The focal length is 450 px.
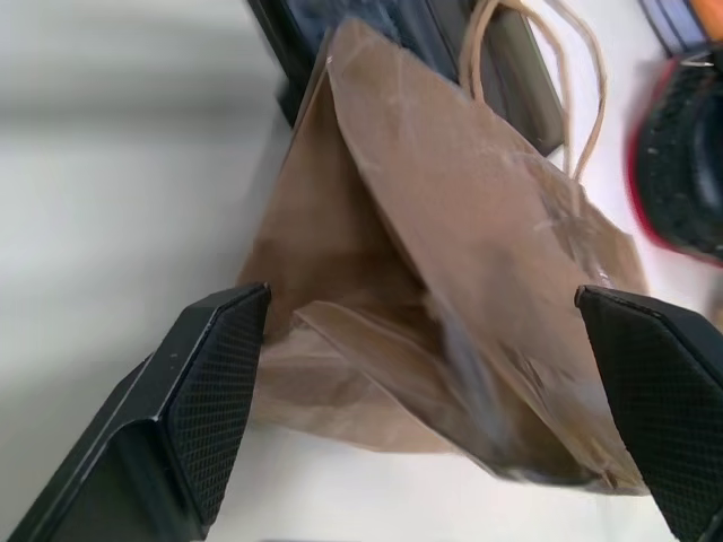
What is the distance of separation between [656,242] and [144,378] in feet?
1.268

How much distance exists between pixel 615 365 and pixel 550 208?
0.291 feet

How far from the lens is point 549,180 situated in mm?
170

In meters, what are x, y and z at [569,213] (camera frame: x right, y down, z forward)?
(0.083, -0.022, 0.173)

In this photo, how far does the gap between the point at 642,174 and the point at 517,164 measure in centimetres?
23.3

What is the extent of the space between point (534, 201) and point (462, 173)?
0.138 ft

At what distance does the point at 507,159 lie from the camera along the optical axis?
15.0cm

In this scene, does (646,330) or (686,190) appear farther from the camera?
(686,190)

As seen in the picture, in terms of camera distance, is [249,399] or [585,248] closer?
[249,399]

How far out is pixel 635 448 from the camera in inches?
3.22

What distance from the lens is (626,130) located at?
33.3cm

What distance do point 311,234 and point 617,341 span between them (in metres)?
0.071

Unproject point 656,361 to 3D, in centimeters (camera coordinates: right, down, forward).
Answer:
(5.1, 1.6, 7.5)

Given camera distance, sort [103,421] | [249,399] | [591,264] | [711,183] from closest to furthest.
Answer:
[103,421]
[249,399]
[591,264]
[711,183]

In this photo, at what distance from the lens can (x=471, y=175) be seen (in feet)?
0.434

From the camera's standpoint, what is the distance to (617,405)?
8.8 cm

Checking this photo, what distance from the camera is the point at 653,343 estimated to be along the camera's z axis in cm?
7.6

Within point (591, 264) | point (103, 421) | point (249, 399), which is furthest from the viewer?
point (591, 264)

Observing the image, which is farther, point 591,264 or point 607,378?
point 591,264

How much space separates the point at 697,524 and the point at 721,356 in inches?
1.01

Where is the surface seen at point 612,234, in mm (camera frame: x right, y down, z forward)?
(108, -15, 186)

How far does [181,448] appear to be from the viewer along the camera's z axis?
6.2 cm

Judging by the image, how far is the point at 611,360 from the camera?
0.295 feet
